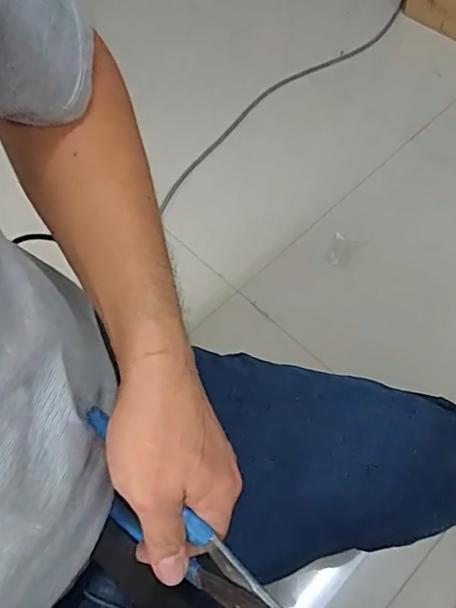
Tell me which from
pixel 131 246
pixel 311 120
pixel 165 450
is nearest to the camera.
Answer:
pixel 165 450

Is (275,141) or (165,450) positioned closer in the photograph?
(165,450)

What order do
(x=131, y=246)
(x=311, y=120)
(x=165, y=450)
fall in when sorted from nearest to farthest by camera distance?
1. (x=165, y=450)
2. (x=131, y=246)
3. (x=311, y=120)

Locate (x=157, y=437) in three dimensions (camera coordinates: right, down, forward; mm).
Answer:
(-34, 69, 266)

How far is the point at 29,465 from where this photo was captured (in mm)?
280

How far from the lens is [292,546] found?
41.6cm

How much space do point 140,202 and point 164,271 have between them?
0.045 metres

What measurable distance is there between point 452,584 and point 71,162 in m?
0.890

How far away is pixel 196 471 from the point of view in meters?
0.268

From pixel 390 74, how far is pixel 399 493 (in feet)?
4.475

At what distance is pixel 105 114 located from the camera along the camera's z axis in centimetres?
32.3

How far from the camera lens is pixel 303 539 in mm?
416

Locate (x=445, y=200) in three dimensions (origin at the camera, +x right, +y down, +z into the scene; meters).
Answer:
(0.528, -0.247, 1.207)

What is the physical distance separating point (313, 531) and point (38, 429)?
0.810ft

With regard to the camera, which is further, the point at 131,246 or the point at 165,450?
the point at 131,246

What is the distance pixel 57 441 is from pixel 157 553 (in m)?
0.083

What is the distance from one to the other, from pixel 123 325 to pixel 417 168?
113.1cm

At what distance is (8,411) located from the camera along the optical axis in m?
0.270

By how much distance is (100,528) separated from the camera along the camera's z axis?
0.352 m

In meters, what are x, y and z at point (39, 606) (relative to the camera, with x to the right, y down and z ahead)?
(-0.111, 0.182, 0.314)

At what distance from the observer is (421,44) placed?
4.552ft

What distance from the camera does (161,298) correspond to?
29.0cm
